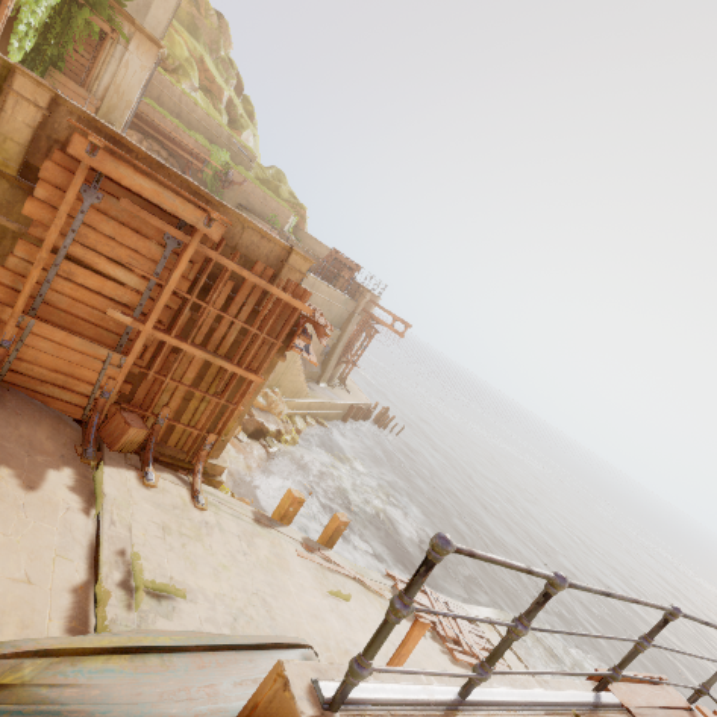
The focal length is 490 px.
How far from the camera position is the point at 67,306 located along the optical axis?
8.45 meters

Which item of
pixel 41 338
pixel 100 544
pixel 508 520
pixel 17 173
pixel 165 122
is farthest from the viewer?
pixel 508 520

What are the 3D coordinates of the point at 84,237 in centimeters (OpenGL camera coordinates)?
(-477, 208, -817)

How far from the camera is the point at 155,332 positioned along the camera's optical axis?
9.10 metres

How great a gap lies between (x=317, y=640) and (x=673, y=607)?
6948 millimetres

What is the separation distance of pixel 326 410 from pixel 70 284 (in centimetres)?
2272

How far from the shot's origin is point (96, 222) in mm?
8177

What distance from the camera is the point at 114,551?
266 inches

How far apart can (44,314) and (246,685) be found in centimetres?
707

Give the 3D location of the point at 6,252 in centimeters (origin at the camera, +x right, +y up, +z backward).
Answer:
(-597, 178, -786)

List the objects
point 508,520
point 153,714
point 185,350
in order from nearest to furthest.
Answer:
point 153,714, point 185,350, point 508,520

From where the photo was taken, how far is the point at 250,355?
1026 cm

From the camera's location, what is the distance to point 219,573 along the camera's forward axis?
8317mm

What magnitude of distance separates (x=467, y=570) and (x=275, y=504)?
42.1 feet

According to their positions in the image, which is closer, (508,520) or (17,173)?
(17,173)

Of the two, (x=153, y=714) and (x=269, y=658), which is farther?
(x=269, y=658)

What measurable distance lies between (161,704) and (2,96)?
860 centimetres

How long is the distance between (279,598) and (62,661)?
19.4 ft

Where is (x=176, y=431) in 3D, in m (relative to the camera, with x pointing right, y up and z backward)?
(-4.09, -1.64, -10.41)

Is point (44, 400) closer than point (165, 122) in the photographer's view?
Yes

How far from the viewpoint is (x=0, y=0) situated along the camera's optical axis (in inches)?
532

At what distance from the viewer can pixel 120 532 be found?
7.17 metres

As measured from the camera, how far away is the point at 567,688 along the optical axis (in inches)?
151
